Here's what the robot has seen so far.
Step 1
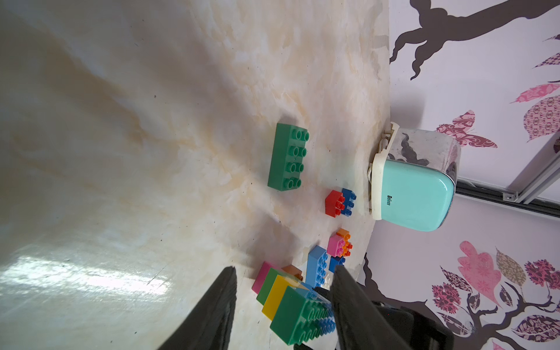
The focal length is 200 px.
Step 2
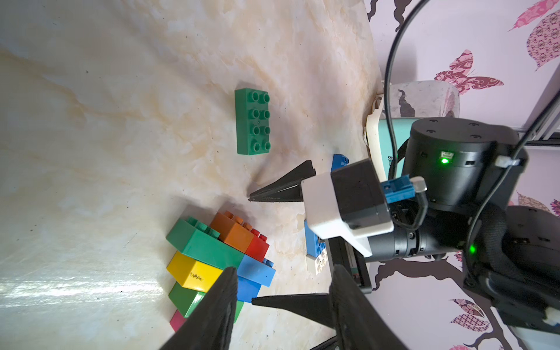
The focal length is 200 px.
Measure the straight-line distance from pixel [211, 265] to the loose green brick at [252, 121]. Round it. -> 0.13 m
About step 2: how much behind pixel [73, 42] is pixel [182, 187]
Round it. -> 0.06 m
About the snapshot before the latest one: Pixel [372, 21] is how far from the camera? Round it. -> 0.34 m
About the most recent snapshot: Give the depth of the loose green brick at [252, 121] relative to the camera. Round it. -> 0.20 m
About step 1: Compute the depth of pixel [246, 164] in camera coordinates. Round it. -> 0.18 m
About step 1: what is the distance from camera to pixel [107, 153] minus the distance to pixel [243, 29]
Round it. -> -0.05 m
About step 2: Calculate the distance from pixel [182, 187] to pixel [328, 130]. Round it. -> 0.28 m
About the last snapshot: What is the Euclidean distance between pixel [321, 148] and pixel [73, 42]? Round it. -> 0.31 m
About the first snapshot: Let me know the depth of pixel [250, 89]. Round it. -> 0.16 m
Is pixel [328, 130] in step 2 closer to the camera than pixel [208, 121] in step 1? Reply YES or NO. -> NO
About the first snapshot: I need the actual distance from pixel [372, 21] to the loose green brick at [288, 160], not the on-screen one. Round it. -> 0.31 m
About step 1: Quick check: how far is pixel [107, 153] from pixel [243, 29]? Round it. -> 0.12 m
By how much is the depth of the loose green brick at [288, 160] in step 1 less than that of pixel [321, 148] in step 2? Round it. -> 0.16 m
